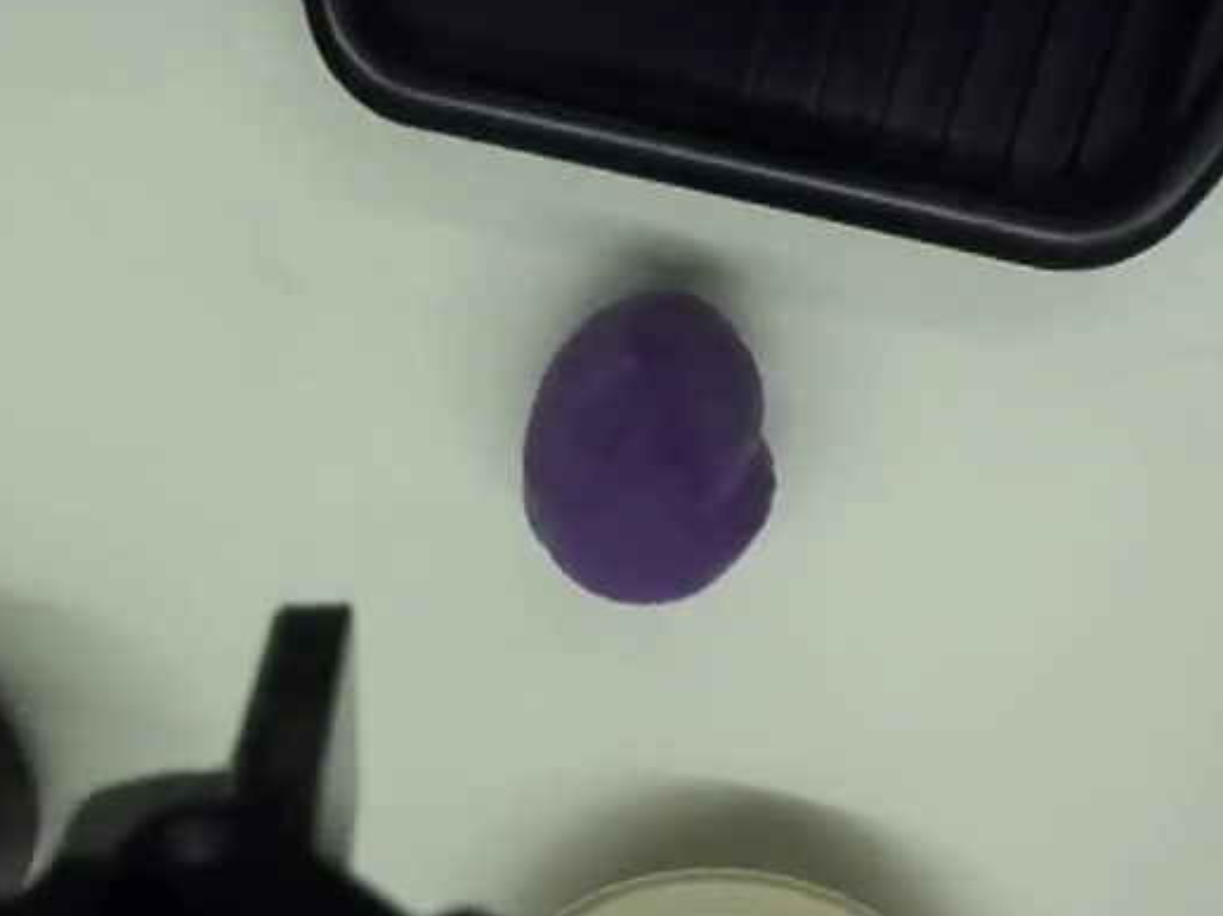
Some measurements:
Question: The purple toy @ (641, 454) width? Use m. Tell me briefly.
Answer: Edge to edge, the purple toy @ (641, 454) spans 0.065 meters.

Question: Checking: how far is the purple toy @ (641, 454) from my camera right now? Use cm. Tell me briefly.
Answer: From the lens, the purple toy @ (641, 454) is about 45.6 centimeters away.

